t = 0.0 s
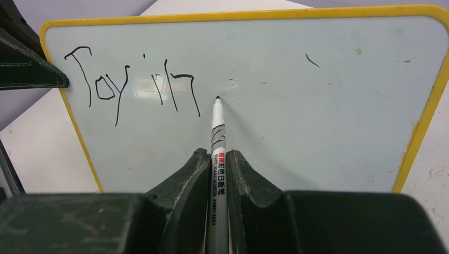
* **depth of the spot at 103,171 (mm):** 309
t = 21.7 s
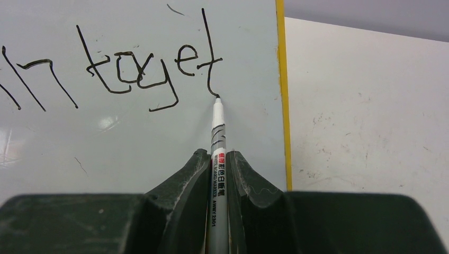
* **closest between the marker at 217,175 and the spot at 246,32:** marker at 217,175
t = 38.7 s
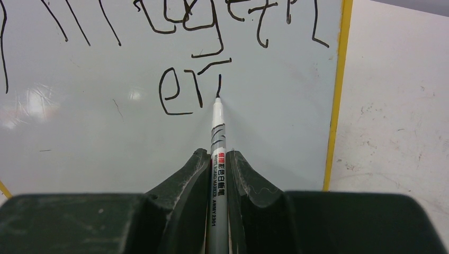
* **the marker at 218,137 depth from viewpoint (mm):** 147
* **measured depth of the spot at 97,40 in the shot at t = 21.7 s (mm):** 161
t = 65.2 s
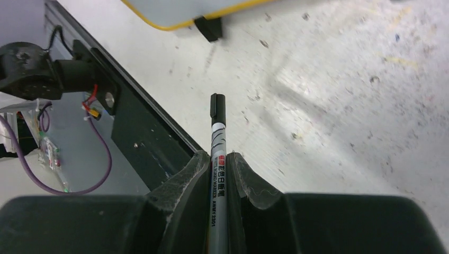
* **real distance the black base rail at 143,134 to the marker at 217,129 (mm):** 277
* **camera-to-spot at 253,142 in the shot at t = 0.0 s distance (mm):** 208
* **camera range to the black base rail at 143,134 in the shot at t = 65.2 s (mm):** 399
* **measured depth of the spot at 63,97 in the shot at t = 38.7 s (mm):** 196
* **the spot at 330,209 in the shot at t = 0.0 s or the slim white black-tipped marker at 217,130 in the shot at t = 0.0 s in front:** spot at 330,209 in the shot at t = 0.0 s
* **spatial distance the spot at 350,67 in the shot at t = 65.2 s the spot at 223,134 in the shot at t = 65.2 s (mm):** 119
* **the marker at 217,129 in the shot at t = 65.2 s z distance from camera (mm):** 158
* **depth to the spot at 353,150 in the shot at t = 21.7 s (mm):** 336
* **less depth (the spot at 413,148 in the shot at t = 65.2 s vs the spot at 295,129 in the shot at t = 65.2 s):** spot at 413,148 in the shot at t = 65.2 s
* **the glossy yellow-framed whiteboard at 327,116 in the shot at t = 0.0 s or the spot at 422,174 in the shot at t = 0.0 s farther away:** spot at 422,174 in the shot at t = 0.0 s
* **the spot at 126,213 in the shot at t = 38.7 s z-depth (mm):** 30
